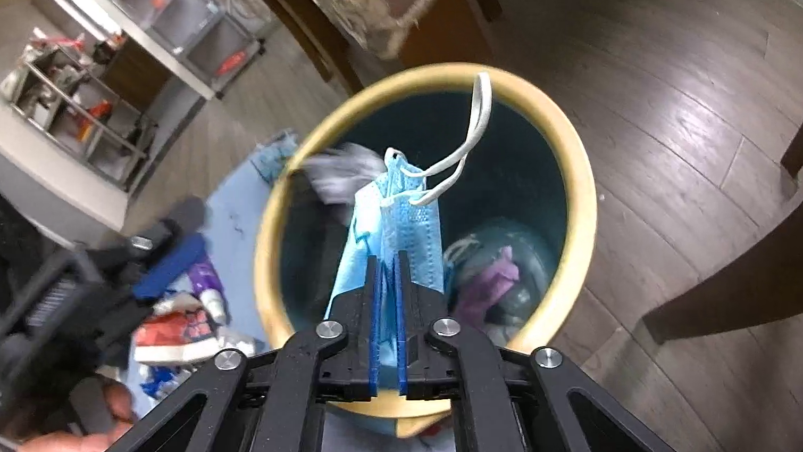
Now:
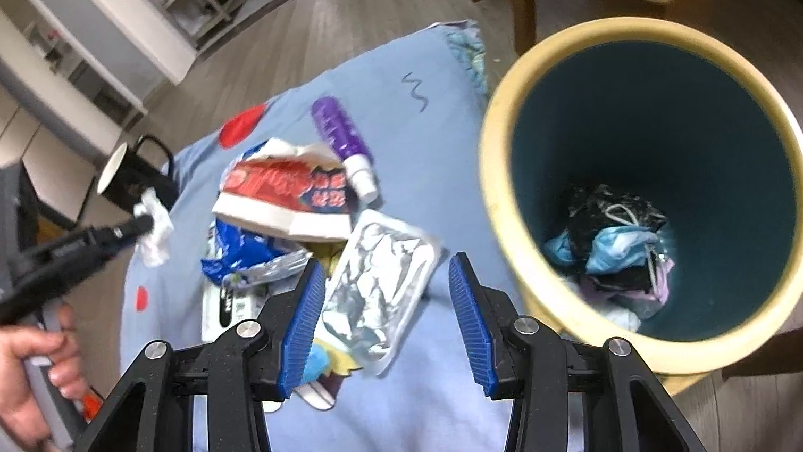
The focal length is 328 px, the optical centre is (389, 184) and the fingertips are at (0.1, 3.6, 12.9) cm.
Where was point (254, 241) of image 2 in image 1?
[166, 370]
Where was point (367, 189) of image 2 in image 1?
[216, 314]
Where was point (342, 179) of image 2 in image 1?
[203, 313]
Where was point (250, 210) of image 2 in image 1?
[155, 353]
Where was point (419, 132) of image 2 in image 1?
[241, 259]
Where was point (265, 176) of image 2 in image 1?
[157, 328]
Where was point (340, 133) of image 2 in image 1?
[196, 275]
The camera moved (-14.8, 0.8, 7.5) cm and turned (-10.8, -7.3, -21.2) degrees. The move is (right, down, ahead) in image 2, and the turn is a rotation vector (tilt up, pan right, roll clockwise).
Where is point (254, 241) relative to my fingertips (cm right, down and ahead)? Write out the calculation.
Same point in image 1: (166, 370)
Lens distortion: too large to triangulate
Estimated depth ~ 21.8 cm
Right of the camera ~ -9.6 cm
Down from the camera ~ 4.1 cm
From the fingertips = (right, down, depth) - fingertips = (-9.6, 4.1, 21.8) - (0.1, 3.6, 12.9) = (-9.7, 0.5, 8.9) cm
Would the fingertips close on that exact spot? no
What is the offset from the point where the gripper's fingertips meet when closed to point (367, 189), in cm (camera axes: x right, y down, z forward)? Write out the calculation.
Same point in image 1: (216, 314)
Lens distortion: too large to triangulate
Estimated depth ~ 24.1 cm
Right of the camera = (x - centre x) * depth / focal length = (367 - 389) * 24.1 / 328 = -1.6 cm
Down from the camera = (y - centre y) * depth / focal length = (189 - 184) * 24.1 / 328 = 0.4 cm
From the fingertips = (right, down, depth) - fingertips = (-1.6, 0.4, 24.1) - (0.1, 3.6, 12.9) = (-1.7, -3.2, 11.2) cm
Would the fingertips close on that exact spot? no
